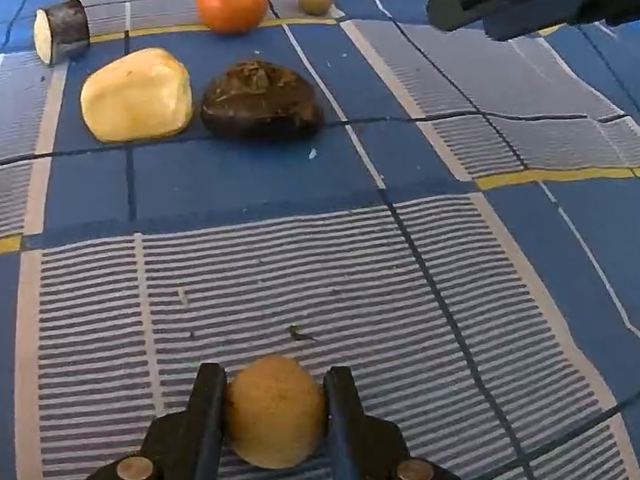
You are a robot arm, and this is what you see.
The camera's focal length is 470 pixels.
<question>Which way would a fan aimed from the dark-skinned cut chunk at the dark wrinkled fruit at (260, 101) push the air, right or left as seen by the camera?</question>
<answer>right</answer>
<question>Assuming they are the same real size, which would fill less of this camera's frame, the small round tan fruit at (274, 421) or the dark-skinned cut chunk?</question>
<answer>the dark-skinned cut chunk</answer>
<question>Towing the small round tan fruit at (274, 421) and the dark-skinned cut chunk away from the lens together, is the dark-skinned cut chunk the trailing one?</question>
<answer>no</answer>
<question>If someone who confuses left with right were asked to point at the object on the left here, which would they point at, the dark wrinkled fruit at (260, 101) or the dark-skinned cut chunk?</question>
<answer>the dark wrinkled fruit</answer>
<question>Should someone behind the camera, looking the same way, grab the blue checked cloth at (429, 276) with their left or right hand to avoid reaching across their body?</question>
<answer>right</answer>
